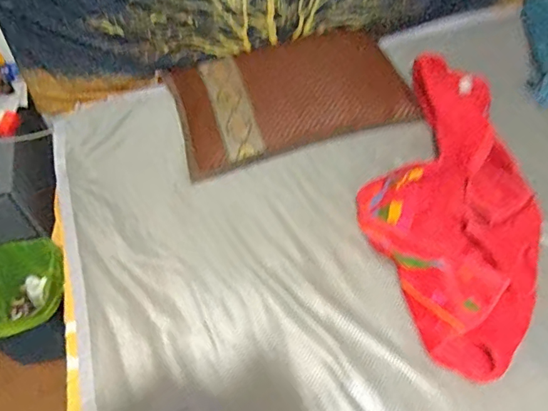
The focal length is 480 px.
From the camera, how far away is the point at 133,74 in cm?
123.0

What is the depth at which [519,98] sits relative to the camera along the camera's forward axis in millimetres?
1254

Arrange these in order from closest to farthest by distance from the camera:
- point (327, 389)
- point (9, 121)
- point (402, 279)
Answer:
point (327, 389) < point (402, 279) < point (9, 121)

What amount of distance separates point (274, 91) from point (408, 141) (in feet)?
1.174

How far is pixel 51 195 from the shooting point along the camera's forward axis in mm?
1119

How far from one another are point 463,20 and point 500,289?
0.819 meters

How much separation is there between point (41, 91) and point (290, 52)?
64.4 centimetres

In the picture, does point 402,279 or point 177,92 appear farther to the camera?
point 177,92

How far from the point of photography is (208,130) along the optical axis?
113.2cm

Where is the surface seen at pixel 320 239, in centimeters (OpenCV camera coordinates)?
(9.7, 6.9, 100.2)

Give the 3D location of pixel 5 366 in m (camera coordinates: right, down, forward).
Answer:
(-0.703, 0.422, 1.264)

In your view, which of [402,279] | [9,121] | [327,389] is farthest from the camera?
[9,121]

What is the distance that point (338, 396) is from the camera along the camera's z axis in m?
0.797

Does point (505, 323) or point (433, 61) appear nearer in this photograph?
point (505, 323)

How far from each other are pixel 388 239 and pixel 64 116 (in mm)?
865

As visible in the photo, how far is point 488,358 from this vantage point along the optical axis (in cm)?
79.3

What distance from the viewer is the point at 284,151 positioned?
45.40 inches

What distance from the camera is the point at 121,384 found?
0.828 metres

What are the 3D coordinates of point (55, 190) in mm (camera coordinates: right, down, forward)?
(-499, -34, 1104)

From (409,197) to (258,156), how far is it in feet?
1.168

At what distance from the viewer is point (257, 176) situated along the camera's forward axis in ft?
3.643

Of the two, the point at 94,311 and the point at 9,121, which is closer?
the point at 94,311

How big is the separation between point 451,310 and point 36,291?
40.62 inches
